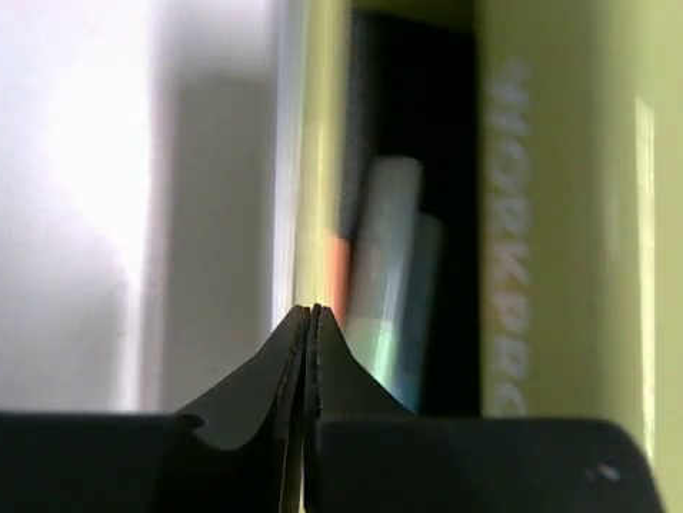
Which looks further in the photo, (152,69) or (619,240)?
(152,69)

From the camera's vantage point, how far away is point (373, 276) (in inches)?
9.44

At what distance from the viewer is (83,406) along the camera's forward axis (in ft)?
0.919

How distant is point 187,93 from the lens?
1.010 feet

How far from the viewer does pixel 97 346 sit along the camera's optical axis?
0.932 feet

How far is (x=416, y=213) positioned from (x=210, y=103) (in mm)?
141

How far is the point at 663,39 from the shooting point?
0.531 ft

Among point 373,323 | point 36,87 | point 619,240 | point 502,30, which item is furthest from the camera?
point 36,87

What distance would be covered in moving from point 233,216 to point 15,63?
132 millimetres

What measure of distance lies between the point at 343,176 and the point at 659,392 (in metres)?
0.144

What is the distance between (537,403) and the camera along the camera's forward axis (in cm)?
18.1

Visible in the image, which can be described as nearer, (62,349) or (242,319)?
(62,349)

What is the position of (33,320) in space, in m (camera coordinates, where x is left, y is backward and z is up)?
(0.152, -0.272, -0.032)

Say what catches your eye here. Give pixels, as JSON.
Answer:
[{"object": "orange marker", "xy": [339, 275]}]

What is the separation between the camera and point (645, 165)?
0.159 metres

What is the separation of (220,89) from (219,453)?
300 millimetres

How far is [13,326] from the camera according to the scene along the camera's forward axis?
0.268m

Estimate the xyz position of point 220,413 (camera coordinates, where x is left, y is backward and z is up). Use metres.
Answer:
(0.017, -0.079, -0.022)
